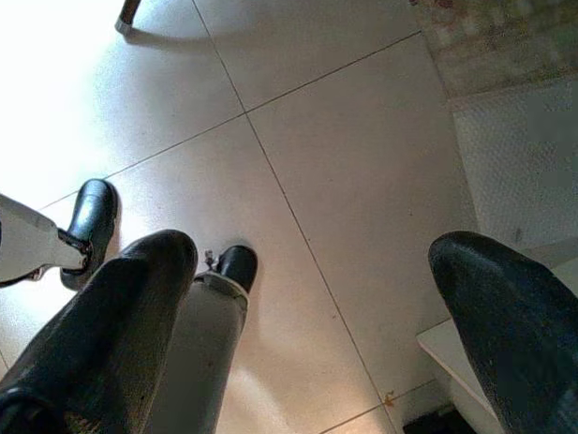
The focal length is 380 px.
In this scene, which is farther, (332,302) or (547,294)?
(332,302)

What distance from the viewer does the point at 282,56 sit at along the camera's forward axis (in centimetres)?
62.7

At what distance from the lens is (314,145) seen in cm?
64.1

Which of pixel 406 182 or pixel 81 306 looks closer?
pixel 81 306

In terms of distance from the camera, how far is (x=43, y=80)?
61.5cm

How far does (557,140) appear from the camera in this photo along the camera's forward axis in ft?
2.17

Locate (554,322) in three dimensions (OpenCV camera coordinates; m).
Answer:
(0.043, 0.017, 0.062)

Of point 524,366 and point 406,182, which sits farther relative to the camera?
point 406,182

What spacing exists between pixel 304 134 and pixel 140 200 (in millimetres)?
298

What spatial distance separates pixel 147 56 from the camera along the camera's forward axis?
61.7 cm

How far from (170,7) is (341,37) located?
285 millimetres

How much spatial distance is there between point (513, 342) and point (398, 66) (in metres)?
0.65

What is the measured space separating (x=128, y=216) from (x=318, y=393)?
0.45 metres

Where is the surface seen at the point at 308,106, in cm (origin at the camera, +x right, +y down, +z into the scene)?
(3.2, -18.6, 63.6)

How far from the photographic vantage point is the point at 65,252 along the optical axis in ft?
1.74

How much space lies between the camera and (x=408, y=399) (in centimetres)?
68.4

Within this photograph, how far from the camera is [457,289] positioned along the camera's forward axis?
8.7 cm

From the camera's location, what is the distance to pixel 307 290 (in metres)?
0.66

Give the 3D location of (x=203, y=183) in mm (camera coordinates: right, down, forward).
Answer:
(-145, -57, 638)

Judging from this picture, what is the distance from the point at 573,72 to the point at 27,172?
0.95 metres

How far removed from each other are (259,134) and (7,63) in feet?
1.40
